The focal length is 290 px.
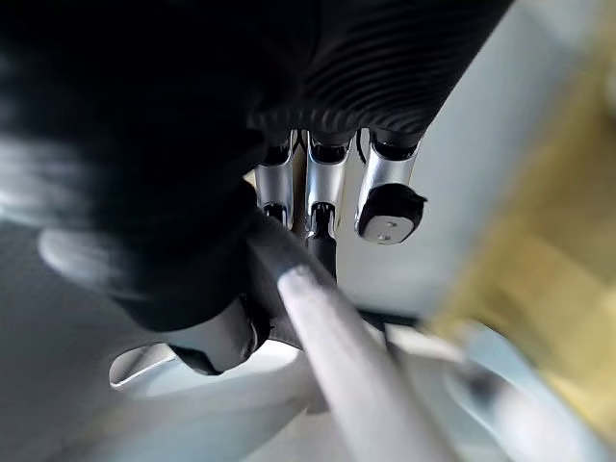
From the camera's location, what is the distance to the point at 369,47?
2.03 inches

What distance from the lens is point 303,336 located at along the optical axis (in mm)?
63

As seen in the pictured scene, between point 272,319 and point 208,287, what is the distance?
1.01 inches

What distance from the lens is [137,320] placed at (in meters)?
0.063

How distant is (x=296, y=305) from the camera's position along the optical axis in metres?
0.066

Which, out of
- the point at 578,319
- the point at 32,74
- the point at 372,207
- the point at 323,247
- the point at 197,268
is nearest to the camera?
the point at 32,74

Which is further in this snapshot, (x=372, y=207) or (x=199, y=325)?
(x=372, y=207)

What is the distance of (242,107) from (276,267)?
0.037 metres

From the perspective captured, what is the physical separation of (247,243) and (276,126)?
0.029 m

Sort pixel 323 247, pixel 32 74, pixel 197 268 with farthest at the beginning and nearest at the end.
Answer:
1. pixel 323 247
2. pixel 197 268
3. pixel 32 74

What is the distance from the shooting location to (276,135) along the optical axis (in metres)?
0.069

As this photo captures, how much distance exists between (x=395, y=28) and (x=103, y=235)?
0.060 m

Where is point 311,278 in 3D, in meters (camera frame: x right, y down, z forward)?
(0.003, 0.008, 0.069)

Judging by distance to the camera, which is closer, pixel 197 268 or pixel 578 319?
pixel 197 268

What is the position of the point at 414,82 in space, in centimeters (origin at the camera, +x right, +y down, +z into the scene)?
(2.5, -3.5, 6.2)

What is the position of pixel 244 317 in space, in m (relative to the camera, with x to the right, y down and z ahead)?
(-0.015, 0.020, 0.079)

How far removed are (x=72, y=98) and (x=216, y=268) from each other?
0.037 metres

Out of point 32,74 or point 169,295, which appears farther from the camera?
point 169,295

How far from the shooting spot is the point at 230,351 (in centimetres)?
8.0

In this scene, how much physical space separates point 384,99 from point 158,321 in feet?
0.234

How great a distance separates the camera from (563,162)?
0.332 meters

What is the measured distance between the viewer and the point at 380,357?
0.060 m

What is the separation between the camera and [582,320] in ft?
0.944
